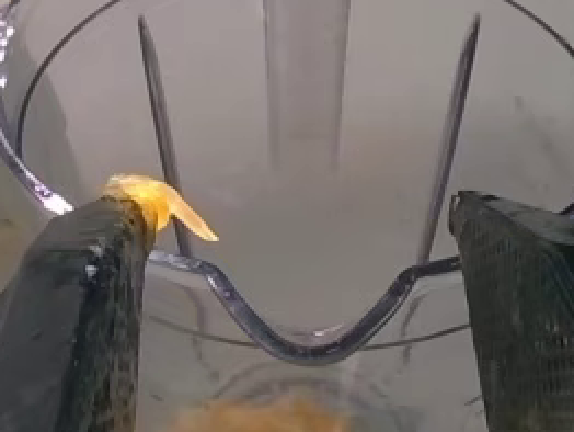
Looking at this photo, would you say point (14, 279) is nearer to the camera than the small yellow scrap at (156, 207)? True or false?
true
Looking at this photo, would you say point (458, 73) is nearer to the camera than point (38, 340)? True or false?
false
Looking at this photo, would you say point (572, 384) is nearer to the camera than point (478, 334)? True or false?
true
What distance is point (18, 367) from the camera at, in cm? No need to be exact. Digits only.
6
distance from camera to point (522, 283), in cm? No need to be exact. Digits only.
8
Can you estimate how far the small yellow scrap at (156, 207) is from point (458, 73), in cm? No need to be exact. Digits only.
13
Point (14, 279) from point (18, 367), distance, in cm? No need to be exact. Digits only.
1
